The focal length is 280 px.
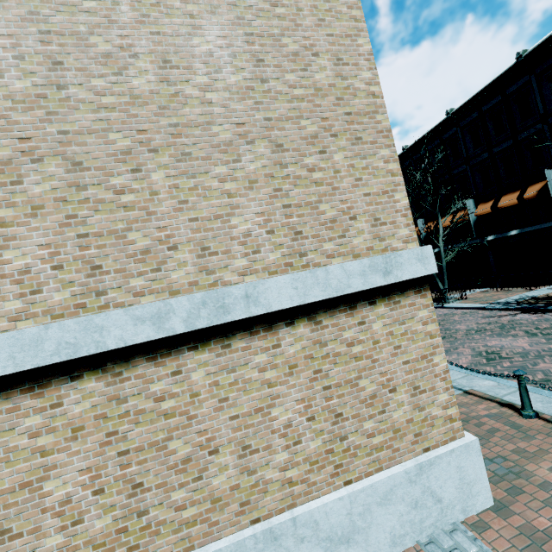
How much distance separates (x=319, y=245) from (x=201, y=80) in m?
2.49

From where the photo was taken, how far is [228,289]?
313 centimetres

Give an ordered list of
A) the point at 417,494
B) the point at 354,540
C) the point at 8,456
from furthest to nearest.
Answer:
the point at 417,494 → the point at 354,540 → the point at 8,456

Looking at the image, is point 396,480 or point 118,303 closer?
point 118,303

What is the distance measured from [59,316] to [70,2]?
11.6 feet

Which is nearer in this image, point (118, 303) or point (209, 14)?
point (118, 303)

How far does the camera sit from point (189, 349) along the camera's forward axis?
10.1 feet

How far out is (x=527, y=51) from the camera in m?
15.9

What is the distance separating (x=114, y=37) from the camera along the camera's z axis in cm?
320

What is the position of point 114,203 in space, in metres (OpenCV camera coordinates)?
(-1.78, -0.79, 3.04)

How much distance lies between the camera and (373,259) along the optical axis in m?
3.58

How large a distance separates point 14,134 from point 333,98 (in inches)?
148

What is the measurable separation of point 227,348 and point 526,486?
4552 mm

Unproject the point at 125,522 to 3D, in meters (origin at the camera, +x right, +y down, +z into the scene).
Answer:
(-1.53, 2.50, 2.80)

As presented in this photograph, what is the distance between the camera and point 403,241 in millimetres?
3822

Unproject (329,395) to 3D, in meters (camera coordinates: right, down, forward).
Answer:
(0.66, 1.47, 3.39)

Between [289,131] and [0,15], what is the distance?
3320 mm

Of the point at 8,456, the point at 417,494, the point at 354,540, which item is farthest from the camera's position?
the point at 417,494

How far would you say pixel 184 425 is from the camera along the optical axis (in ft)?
9.84

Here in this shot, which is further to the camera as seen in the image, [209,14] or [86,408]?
[209,14]

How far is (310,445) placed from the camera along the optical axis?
3283 millimetres

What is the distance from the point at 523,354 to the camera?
823 cm

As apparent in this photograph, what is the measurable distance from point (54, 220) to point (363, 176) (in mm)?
3711
